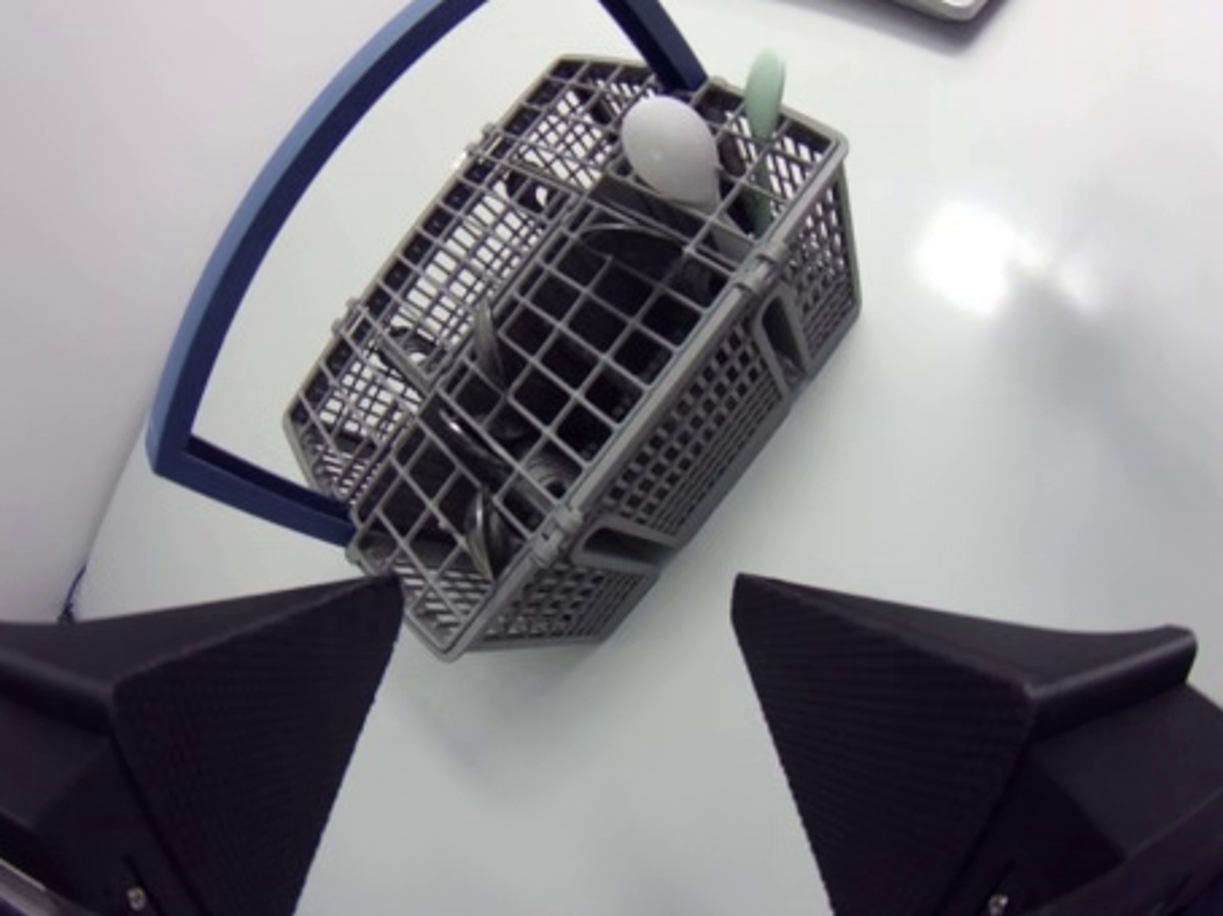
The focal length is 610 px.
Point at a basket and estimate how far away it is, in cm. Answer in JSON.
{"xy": [529, 451], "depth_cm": 19.4}
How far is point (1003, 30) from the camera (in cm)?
25.4
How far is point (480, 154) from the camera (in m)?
0.245
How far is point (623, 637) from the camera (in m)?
0.282
